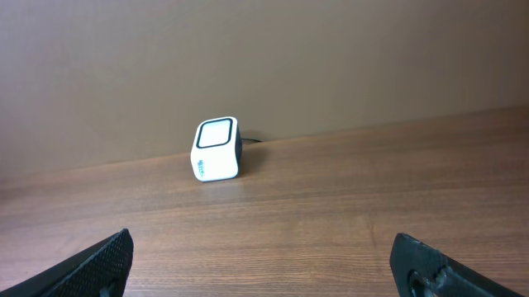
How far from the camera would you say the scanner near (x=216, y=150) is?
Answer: 501 millimetres
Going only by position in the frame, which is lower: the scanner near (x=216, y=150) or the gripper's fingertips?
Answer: The gripper's fingertips
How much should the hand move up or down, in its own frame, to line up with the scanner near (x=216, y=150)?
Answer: Down by 142 millimetres
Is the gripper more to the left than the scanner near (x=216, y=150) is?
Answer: No
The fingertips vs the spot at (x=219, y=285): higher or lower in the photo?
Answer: Higher
